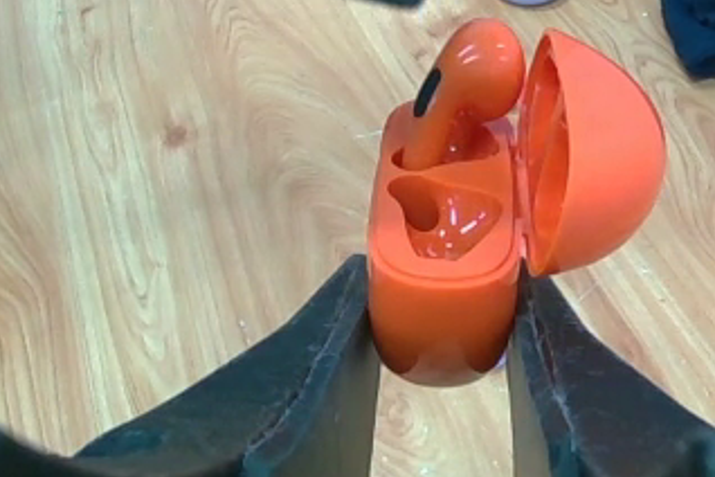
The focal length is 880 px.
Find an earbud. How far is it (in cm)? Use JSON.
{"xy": [477, 70], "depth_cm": 12.5}
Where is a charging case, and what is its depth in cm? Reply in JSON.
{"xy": [446, 250], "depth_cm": 11.6}
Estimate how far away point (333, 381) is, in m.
0.095
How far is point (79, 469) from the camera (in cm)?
4.1
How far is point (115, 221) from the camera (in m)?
0.422
